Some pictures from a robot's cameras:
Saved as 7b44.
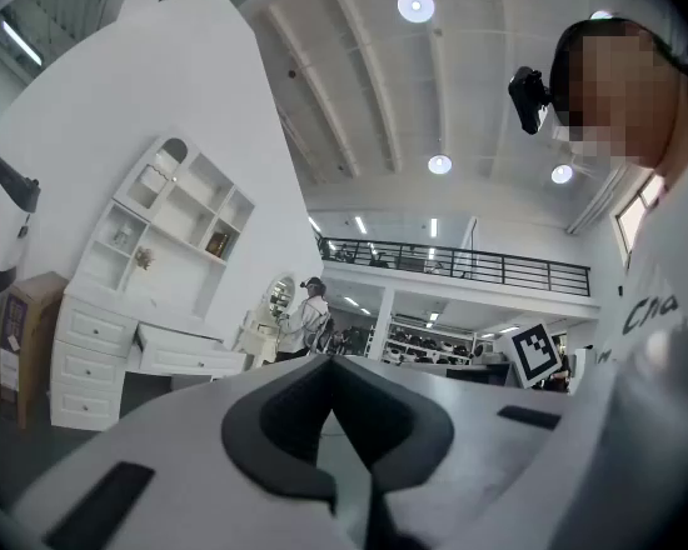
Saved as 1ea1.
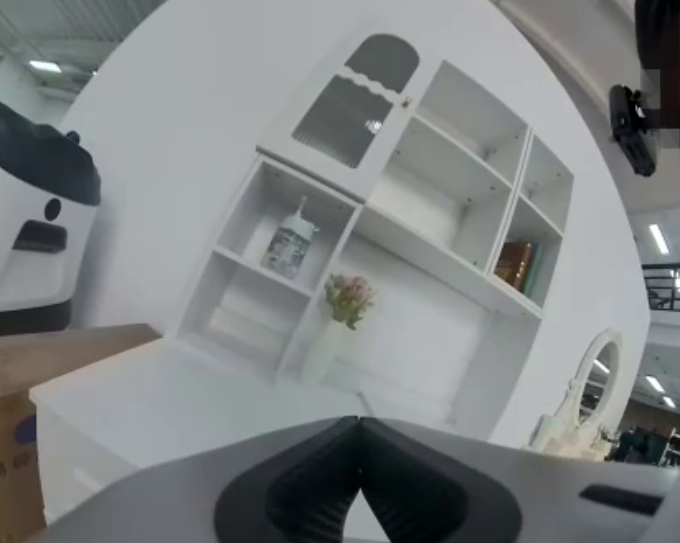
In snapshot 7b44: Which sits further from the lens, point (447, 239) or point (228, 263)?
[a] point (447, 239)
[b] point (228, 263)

a

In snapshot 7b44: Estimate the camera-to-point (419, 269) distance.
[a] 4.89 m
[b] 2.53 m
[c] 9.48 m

a

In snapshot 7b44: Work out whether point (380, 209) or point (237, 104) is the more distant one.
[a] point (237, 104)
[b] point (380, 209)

b

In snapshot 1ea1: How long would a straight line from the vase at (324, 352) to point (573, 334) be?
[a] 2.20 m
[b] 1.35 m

b

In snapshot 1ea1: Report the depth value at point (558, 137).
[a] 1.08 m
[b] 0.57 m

a

